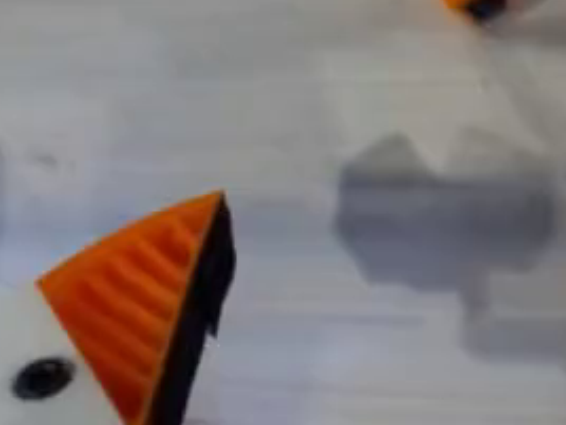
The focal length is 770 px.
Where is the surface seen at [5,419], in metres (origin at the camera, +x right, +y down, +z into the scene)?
(-0.039, 0.029, 0.119)

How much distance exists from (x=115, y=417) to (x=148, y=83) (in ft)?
0.839

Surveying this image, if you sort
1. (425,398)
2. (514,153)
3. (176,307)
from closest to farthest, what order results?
(176,307)
(514,153)
(425,398)

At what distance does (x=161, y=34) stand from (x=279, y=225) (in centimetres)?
9.9

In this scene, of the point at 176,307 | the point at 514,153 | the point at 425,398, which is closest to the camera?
the point at 176,307

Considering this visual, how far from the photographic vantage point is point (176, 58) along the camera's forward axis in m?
0.350

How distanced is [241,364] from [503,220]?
139 millimetres

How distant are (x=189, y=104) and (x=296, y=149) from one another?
0.053m

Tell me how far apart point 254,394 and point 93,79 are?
16.2 cm

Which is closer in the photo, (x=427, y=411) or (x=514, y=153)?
(x=514, y=153)

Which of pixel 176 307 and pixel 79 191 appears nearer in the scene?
pixel 176 307

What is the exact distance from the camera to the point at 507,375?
0.333m

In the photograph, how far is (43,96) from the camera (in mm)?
373

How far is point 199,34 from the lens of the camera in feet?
1.131

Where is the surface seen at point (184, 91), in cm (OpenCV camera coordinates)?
(-4.3, -5.4, 35.2)

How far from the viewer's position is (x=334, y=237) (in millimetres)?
344

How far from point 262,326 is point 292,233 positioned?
0.152ft

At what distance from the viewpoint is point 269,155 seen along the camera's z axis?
34.6 centimetres

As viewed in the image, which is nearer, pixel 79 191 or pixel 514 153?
pixel 514 153

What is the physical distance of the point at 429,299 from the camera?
0.336 metres

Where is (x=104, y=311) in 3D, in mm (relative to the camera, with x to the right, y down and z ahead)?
(-31, 17, 143)

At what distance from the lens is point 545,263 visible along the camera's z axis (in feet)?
1.043

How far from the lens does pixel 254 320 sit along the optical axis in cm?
36.3
